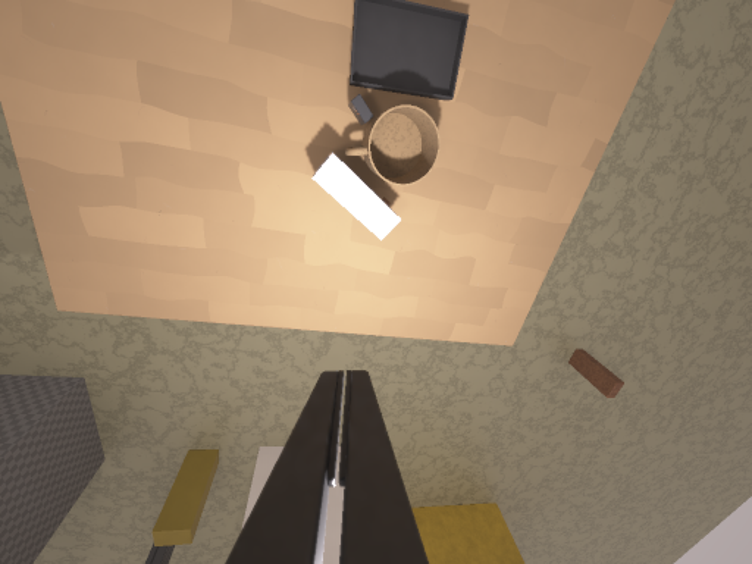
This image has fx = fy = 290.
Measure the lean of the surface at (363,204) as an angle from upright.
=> ~90 degrees
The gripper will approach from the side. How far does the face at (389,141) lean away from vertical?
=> ~90 degrees
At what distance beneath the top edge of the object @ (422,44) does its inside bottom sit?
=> ~1.8 centimeters
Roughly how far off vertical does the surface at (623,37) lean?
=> ~90 degrees
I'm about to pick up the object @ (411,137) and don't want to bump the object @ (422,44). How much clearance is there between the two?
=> ~2.3 centimeters
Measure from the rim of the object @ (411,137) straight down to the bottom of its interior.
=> ~7.4 centimeters
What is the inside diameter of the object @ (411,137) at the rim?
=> ~9.2 centimeters
